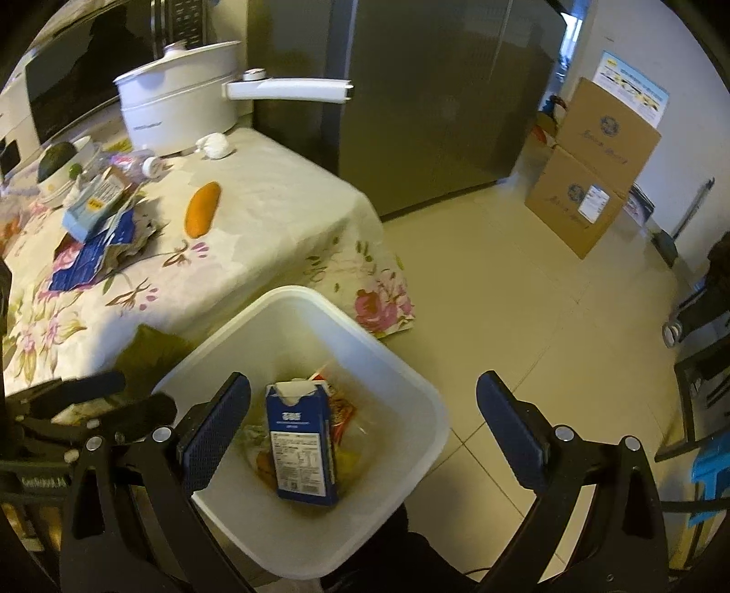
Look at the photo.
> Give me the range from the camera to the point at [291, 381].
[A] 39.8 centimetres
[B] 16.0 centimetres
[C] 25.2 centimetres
A
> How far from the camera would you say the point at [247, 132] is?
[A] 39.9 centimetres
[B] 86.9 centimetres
A
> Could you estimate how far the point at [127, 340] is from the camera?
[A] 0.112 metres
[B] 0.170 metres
B
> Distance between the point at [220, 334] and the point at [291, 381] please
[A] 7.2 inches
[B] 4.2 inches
A
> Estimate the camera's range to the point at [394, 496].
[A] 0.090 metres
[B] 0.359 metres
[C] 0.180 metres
C
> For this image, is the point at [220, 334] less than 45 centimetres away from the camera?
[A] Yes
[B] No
A
